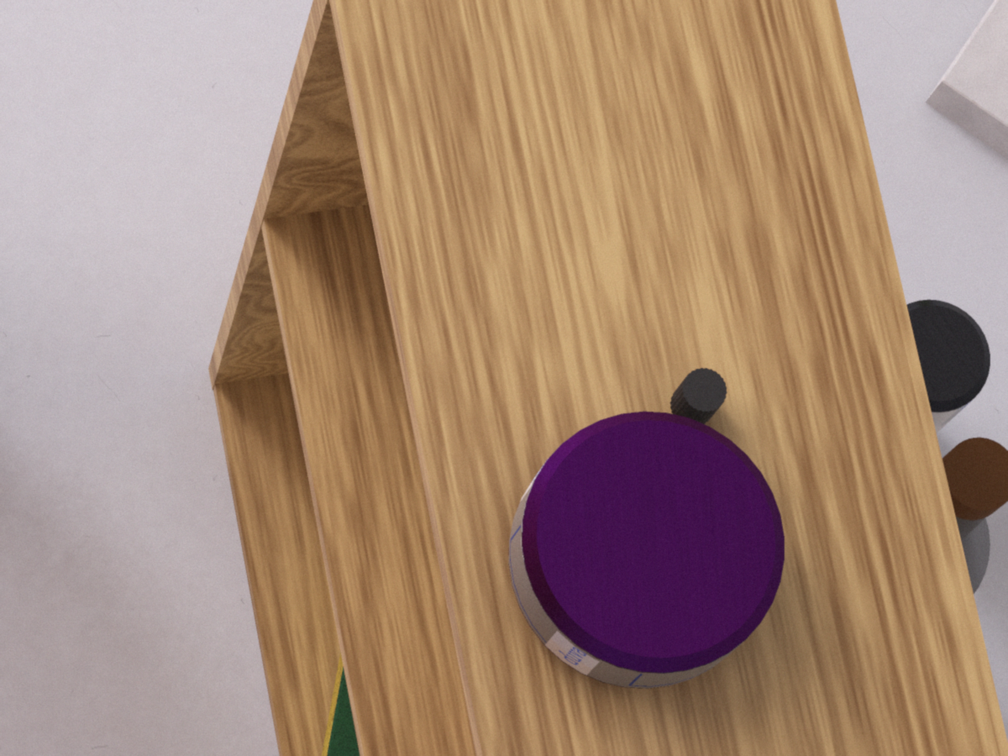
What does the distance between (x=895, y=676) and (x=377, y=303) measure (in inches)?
13.70

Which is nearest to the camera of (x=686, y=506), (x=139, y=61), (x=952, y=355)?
(x=686, y=506)

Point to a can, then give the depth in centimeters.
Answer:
[646,549], 110.4 centimeters

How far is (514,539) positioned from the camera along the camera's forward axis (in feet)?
3.67

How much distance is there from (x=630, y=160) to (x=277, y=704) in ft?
1.69

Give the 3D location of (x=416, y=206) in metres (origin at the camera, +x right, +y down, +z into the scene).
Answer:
(-0.029, -0.057, 1.160)

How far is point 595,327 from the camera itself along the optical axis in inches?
45.59

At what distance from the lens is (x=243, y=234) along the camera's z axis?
5.531 feet

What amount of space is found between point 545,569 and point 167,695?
0.56 meters

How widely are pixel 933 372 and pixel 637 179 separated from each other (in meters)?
0.44

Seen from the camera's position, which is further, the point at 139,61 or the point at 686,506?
the point at 139,61

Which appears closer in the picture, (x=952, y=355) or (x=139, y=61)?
(x=952, y=355)

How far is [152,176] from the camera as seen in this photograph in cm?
168.6

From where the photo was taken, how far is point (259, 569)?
1.63 meters

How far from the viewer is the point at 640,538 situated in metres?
1.10

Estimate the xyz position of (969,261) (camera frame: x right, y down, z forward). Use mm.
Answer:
(232, -58, 1742)

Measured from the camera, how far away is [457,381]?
114.5 centimetres

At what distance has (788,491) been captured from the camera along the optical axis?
45.41 inches
